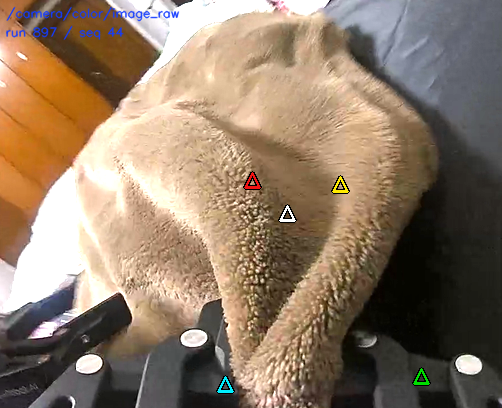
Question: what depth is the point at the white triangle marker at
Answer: I'd estimate 10.5 cm.

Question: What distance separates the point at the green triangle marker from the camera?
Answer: It's 6.9 cm away.

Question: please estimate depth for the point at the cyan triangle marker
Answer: Approximately 7.2 cm.

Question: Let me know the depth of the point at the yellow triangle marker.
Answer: About 11.4 cm from the camera.

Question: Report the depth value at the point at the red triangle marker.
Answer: 10.9 cm.

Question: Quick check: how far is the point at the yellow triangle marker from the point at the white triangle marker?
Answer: My estimate is 2.3 cm.

